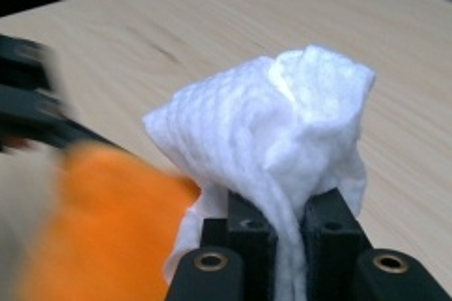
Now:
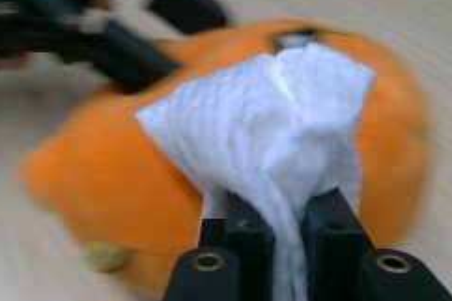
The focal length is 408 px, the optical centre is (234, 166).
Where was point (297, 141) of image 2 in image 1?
moved
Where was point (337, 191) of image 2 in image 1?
on the gripper
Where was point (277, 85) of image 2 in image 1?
moved
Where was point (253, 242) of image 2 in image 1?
on the gripper
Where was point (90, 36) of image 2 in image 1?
moved
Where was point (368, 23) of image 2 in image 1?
hidden
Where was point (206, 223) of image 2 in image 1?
on the gripper
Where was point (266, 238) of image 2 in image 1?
on the gripper
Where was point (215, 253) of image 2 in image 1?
on the gripper
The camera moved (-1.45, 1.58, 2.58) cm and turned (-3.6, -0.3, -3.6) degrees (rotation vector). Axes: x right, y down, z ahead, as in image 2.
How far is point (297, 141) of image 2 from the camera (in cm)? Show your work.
In image 1: it moved, so can't triangulate
Estimated depth ≈ 8.6 cm
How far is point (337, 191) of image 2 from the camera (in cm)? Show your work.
In image 1: it moves with the camera, so can't triangulate
Estimated depth ≈ 9.0 cm
